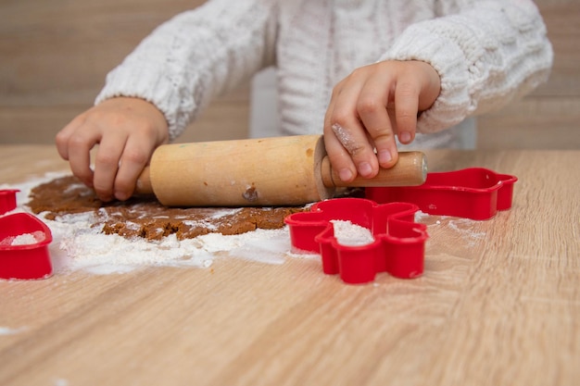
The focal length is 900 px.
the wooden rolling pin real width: 43 mm
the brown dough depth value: 622 mm
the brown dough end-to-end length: 184 mm
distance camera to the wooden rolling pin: 597 mm
